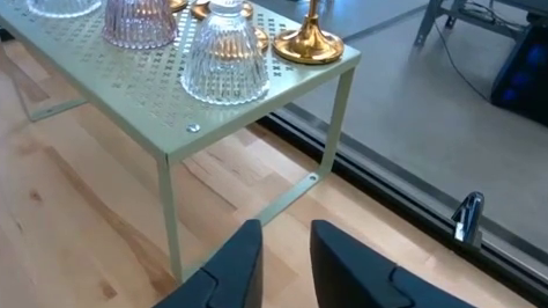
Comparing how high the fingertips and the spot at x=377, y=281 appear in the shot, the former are higher.
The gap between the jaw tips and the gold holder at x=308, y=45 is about 263 millimetres.
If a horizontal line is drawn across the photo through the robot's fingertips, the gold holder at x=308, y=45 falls above it.
